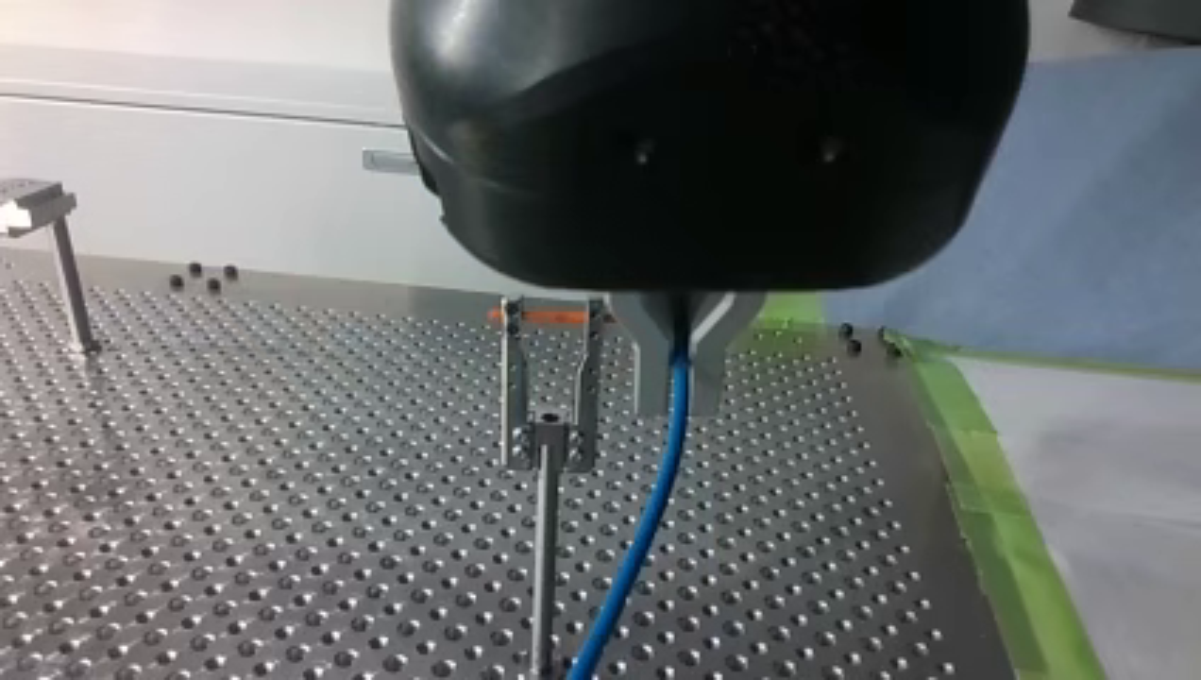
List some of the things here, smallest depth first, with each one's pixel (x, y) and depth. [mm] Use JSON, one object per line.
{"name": "metal post stand", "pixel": [550, 434], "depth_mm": 293}
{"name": "metal forked stand", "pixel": [550, 443], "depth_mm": 294}
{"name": "green tape", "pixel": [1040, 624], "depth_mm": 400}
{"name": "metal forked stand", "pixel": [26, 208], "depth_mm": 486}
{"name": "metal post stand", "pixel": [60, 236], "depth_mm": 537}
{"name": "green tape", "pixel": [780, 310], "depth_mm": 713}

